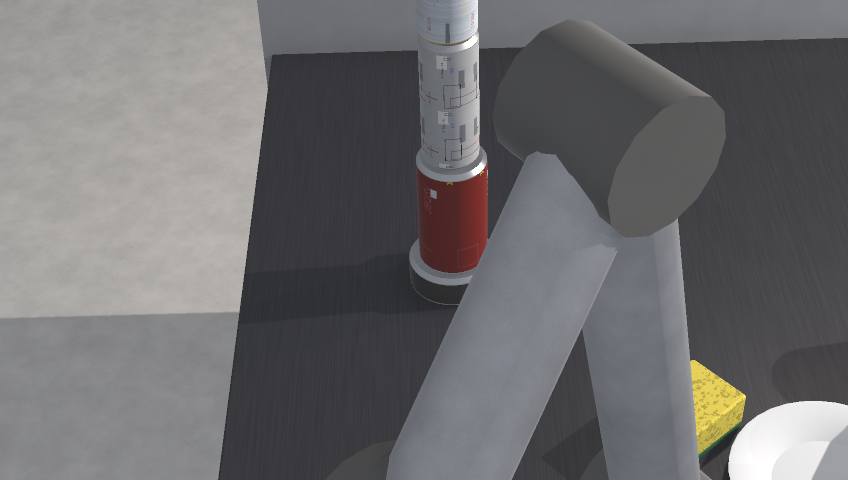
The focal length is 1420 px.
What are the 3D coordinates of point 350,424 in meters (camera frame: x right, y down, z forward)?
(-0.066, 0.166, 1.277)

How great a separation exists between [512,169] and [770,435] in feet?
1.456

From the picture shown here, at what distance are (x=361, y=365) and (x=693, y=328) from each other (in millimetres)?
318

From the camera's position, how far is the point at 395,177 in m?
1.541

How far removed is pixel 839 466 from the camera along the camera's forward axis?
1220 millimetres

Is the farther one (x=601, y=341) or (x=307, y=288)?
(x=307, y=288)

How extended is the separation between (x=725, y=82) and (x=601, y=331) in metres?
0.867

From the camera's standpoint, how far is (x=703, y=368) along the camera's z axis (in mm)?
1262

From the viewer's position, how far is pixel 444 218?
1321 millimetres

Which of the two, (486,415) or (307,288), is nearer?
(486,415)

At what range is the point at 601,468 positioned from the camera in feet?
3.443

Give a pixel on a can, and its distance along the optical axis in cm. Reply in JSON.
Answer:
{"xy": [452, 214], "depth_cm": 131.6}

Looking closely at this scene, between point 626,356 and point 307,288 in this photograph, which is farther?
point 307,288

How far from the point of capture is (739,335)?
4.419 ft

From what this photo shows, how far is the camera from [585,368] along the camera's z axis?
51.99 inches

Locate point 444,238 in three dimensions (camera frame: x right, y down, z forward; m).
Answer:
(0.019, -0.001, 1.337)

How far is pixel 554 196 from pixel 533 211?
0.014m

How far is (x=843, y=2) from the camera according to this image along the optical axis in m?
1.685
